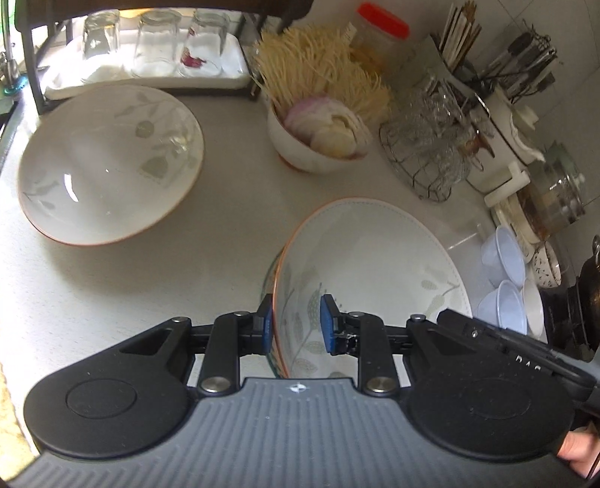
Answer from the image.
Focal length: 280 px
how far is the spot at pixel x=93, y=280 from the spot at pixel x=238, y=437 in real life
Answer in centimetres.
20.5

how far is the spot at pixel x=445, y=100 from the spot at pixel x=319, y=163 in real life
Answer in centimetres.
21.2

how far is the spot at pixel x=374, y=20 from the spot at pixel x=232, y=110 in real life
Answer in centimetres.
25.9

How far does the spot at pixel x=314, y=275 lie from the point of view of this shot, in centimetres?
17.9

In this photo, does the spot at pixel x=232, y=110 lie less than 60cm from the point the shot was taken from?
Yes.

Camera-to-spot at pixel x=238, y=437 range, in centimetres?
4.3

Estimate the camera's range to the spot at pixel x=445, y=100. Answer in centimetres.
30.6

